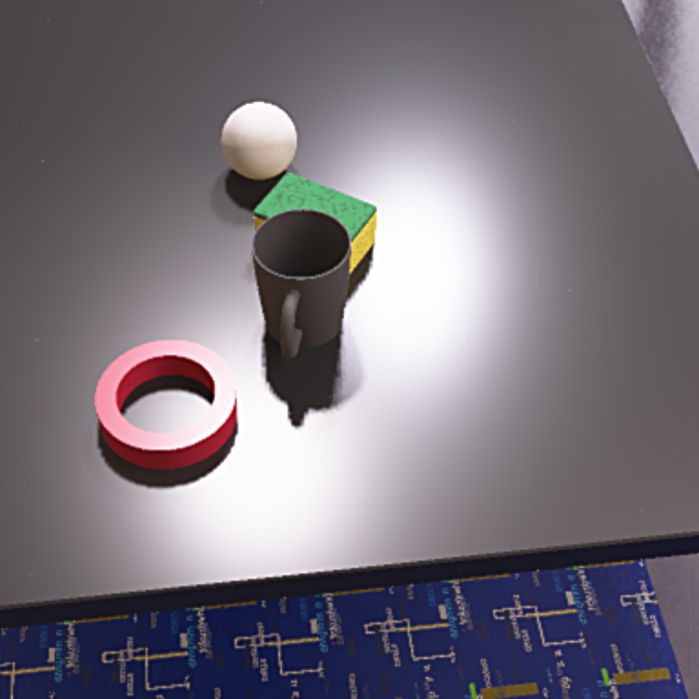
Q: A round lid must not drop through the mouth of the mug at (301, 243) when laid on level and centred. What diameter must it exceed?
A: 74 mm
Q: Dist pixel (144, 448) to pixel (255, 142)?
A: 313 mm
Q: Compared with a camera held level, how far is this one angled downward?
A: 49°
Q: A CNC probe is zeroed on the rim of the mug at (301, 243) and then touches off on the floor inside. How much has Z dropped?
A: 82 mm
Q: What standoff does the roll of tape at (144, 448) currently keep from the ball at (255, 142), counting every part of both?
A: 198 mm
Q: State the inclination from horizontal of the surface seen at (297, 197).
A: 0°
